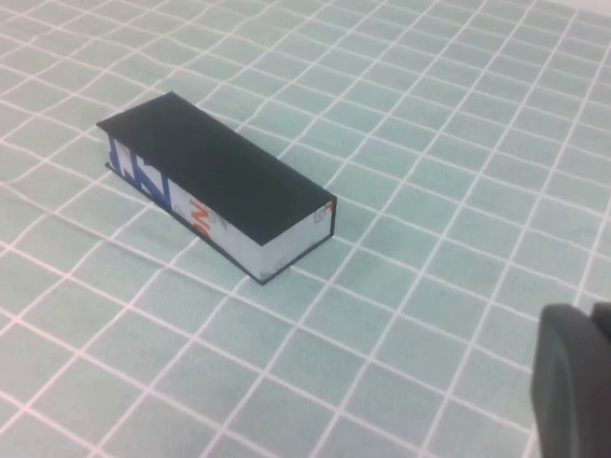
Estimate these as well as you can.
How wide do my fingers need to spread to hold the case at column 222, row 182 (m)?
Approx. 0.073 m.
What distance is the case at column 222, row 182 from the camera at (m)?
Approx. 0.428 m.
